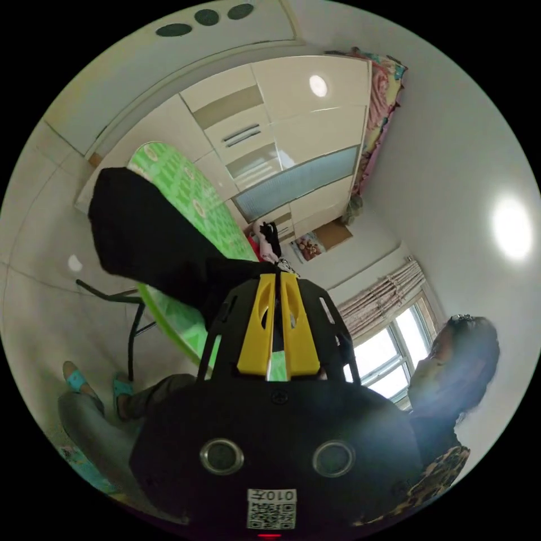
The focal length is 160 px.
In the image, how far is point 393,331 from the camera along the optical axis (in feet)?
8.60

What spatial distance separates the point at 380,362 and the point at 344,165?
12.162 feet

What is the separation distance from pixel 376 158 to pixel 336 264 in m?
2.13

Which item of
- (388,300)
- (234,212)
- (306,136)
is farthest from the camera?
(388,300)

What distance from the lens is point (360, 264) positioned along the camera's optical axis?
9.307 feet

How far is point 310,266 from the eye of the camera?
3.08 m

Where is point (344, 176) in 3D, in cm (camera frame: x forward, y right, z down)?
(186.4, 103.8, -142.2)

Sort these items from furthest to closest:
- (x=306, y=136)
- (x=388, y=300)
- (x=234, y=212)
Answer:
(x=388, y=300)
(x=234, y=212)
(x=306, y=136)

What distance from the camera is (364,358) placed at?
2724mm

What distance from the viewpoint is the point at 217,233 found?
655 millimetres

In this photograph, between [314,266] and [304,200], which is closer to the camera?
[304,200]

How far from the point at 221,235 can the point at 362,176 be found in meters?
2.67

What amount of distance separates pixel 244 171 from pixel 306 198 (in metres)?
1.04

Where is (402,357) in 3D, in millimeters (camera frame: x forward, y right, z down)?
(2447, 2807, 1755)

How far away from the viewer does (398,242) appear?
2.73m

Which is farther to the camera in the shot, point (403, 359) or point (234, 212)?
point (403, 359)

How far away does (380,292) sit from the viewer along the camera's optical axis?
236.6 centimetres

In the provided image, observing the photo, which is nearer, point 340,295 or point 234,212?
point 234,212

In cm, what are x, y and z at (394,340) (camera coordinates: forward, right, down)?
(263.8, 262.6, 137.3)

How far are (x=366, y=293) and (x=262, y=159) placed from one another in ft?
8.23

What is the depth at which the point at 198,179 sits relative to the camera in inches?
29.03

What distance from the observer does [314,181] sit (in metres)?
1.76

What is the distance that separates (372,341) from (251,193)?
11.319 ft
